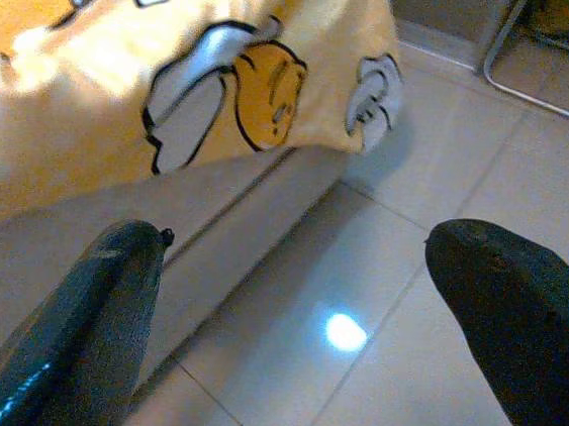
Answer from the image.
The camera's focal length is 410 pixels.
the blanket at (198,70) depth from viewpoint (centimeters):
34.4
sensor-to-spot at pixel (560,265) distance (centimeters):
7.4
the spot at pixel (147,323) or the spot at pixel (147,137) in front:
spot at pixel (147,323)
depth at the spot at pixel (360,26) (centimeters):
56.6
the spot at pixel (373,88) z-depth (centimeters):
67.9
the spot at pixel (480,355) depth (centimeters):
8.7
the spot at pixel (313,50) z distance from camera (centimeters):
53.0
